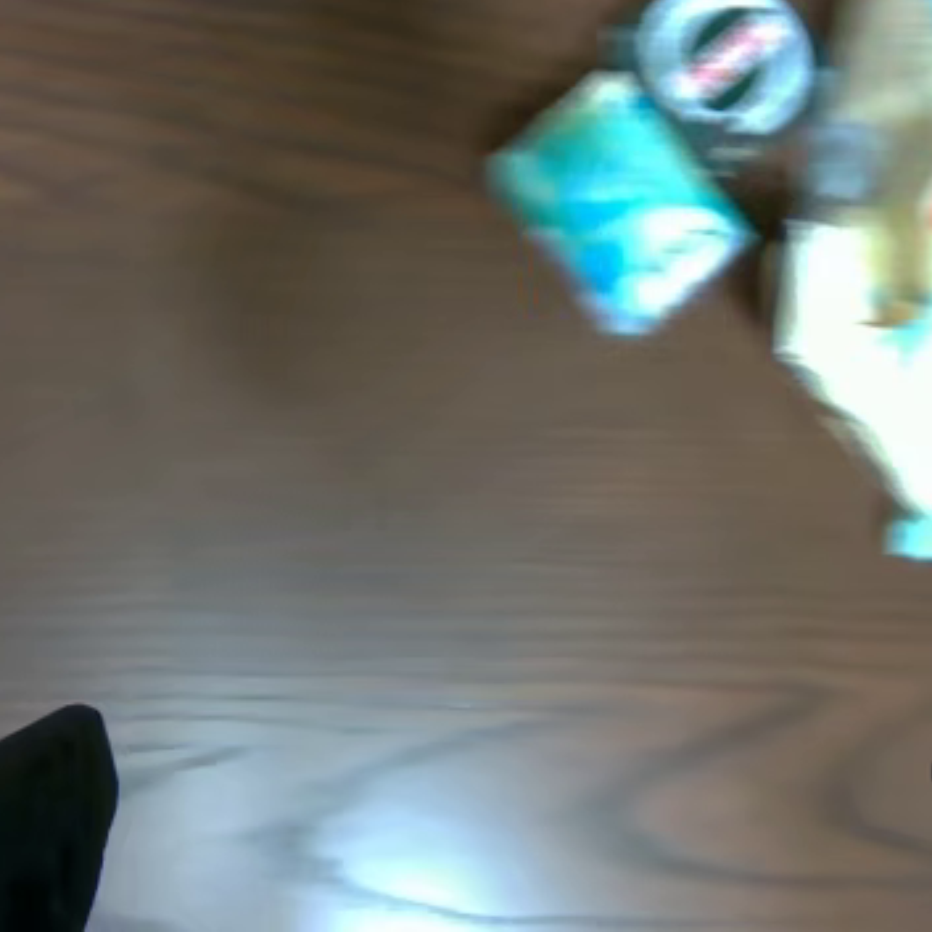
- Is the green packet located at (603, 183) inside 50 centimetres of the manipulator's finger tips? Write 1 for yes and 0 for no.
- 1
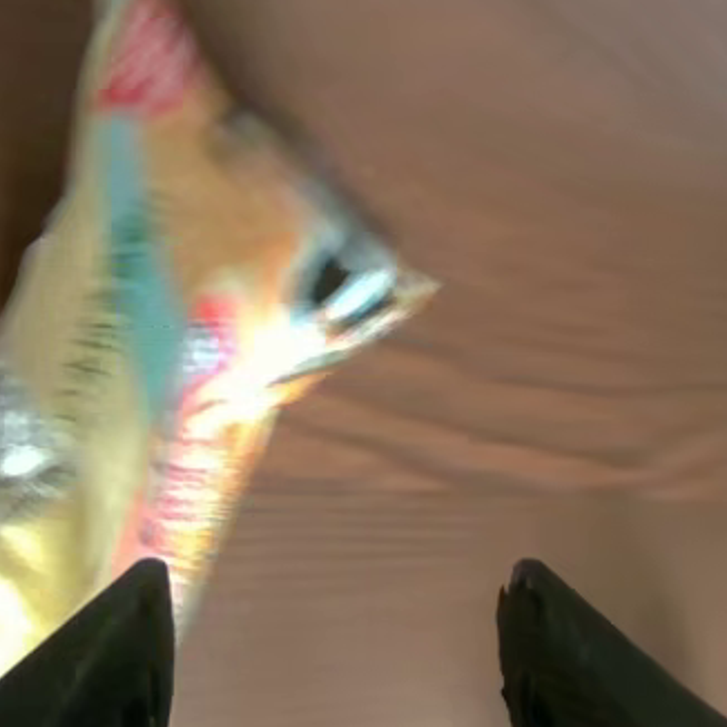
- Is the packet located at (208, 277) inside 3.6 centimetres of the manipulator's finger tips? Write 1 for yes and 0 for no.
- 0
